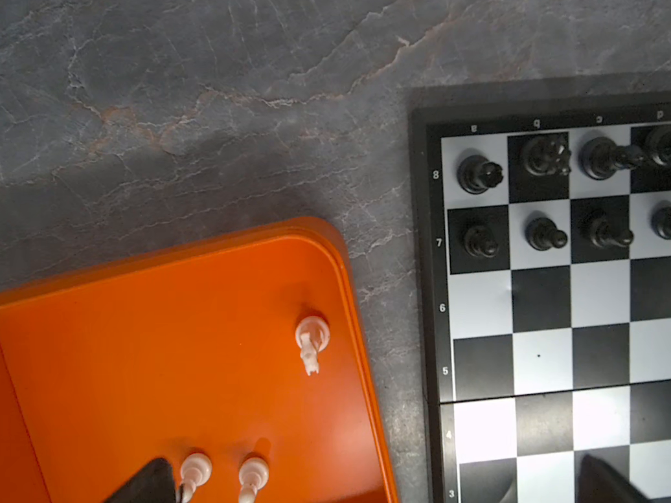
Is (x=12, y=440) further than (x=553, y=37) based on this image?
Yes

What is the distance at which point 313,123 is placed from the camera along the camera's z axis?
224 mm

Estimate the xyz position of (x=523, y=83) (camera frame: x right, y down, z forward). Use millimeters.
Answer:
(100, -83, 216)

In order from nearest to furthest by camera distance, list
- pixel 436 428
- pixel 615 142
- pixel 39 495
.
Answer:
1. pixel 615 142
2. pixel 436 428
3. pixel 39 495

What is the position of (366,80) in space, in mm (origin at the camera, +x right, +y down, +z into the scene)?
(17, -82, 220)

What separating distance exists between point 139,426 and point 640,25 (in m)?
0.333

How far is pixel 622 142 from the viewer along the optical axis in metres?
0.203

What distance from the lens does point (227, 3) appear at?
217mm

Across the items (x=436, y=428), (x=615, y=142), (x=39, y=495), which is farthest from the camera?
(x=39, y=495)

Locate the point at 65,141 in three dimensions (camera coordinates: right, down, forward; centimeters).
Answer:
(-13.4, -5.2, 23.1)

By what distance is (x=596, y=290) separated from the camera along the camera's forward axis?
215 mm

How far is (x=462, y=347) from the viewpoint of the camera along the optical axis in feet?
0.731

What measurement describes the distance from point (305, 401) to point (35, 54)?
212mm

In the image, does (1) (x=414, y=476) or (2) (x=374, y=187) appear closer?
(2) (x=374, y=187)

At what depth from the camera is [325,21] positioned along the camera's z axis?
216mm

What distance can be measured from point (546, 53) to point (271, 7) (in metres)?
0.143

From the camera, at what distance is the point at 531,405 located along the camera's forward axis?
0.226m

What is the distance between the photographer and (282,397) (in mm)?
244

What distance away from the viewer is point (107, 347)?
243 millimetres

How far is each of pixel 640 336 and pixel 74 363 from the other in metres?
0.299

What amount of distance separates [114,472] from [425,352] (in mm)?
179

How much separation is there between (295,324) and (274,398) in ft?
0.132
